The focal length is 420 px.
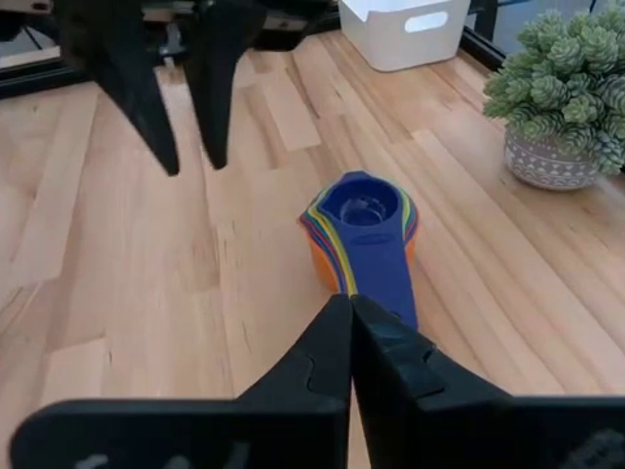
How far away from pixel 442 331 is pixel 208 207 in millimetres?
248

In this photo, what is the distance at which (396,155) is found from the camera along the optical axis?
1.474 feet

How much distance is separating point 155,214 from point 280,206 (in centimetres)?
12.6

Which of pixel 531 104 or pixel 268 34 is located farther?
pixel 531 104

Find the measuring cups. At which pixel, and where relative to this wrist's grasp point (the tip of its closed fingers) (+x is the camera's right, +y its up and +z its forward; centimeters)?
[358, 228], offset (2.0, 2.3, 17.0)

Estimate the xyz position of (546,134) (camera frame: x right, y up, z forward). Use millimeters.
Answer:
(184, 79, 331)

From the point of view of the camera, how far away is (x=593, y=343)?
0.284m

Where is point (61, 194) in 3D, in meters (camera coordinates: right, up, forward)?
(-0.275, 0.043, 0.457)

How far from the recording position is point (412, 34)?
1.791ft

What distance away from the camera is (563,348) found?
0.933 feet

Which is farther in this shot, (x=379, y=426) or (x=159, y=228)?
(x=159, y=228)

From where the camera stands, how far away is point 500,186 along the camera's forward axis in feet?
1.313

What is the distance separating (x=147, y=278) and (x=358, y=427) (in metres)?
0.215

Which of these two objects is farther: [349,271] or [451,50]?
[451,50]

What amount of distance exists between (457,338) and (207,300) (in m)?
0.194

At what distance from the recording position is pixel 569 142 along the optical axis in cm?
31.9

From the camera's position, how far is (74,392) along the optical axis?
0.295 metres

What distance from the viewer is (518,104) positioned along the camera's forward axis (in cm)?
34.7
